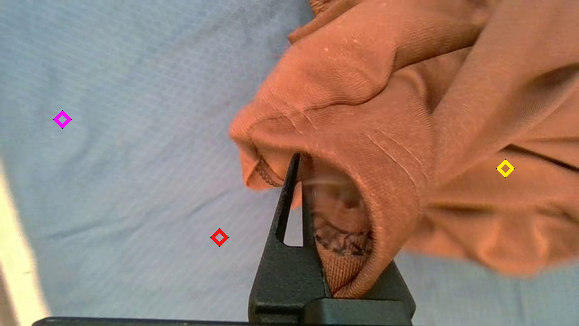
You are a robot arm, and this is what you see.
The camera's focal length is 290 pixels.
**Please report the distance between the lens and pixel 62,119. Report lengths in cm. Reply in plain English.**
It's 26.2 centimetres away.

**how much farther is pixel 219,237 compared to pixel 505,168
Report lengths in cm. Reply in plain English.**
It's 6.5 centimetres farther away.

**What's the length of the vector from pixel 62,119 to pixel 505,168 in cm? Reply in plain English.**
Around 36.2 centimetres.

